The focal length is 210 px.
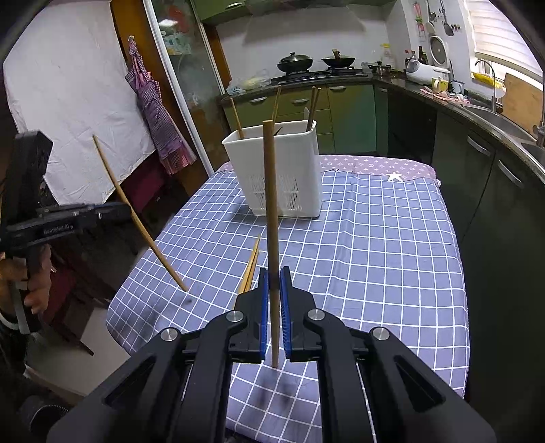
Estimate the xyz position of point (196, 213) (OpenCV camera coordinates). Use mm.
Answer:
(-174, -28, 474)

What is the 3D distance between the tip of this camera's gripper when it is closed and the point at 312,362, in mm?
146

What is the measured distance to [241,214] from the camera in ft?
1.40

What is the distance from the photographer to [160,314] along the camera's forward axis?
0.29 m

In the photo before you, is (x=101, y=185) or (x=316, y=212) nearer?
(x=316, y=212)

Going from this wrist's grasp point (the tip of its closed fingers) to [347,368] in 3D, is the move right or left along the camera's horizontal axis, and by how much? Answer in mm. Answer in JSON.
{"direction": "right", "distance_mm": 23}

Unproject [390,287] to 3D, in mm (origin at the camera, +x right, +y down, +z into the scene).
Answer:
(159, 83, 238)

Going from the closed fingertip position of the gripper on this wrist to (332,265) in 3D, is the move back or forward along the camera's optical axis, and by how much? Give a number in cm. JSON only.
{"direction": "forward", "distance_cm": 15.8}

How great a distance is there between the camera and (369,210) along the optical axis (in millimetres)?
348

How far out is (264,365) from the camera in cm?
20.8

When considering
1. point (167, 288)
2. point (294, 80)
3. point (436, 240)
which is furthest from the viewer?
point (294, 80)

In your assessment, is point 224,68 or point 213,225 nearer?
point 213,225

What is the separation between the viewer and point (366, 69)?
4.667 feet

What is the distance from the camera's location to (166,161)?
1.28m

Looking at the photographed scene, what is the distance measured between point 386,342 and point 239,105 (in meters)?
1.83

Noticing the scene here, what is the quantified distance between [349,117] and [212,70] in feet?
4.20

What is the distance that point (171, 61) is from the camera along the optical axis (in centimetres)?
88.8

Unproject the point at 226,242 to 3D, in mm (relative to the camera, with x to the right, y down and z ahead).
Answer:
(-81, 32, 376)

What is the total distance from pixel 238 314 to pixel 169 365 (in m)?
0.04

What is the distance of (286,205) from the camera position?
0.36 meters

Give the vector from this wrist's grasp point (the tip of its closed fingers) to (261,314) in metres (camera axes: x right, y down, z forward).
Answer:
(-0.005, 0.002, -0.044)

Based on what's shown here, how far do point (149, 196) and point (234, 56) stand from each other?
5.356 ft

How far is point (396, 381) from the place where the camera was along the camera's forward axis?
43 millimetres

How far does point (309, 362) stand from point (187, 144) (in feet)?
4.58

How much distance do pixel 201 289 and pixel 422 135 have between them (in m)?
1.20

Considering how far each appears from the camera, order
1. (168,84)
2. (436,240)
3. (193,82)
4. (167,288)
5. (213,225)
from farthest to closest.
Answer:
(193,82), (168,84), (213,225), (167,288), (436,240)

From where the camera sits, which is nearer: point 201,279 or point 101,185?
point 201,279
